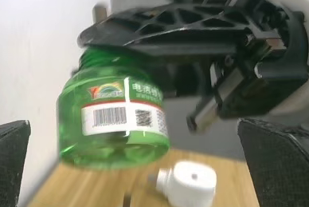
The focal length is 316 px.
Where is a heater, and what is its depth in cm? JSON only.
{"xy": [187, 186], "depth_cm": 38.2}
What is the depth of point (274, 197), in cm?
8.3
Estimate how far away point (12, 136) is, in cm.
9.0
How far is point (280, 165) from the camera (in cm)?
8.1
